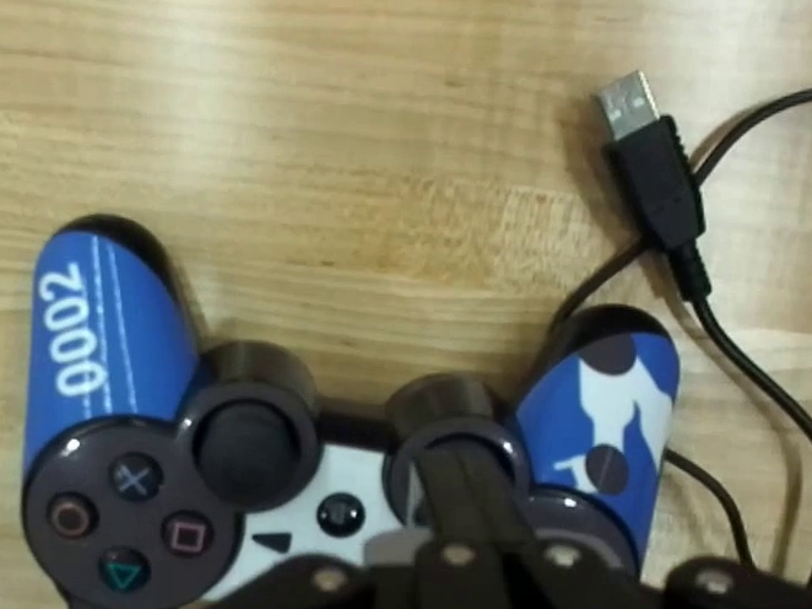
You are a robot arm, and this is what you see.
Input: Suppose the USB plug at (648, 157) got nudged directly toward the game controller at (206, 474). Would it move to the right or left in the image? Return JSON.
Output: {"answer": "left"}
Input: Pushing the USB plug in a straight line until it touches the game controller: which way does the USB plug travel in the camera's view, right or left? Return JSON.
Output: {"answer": "left"}
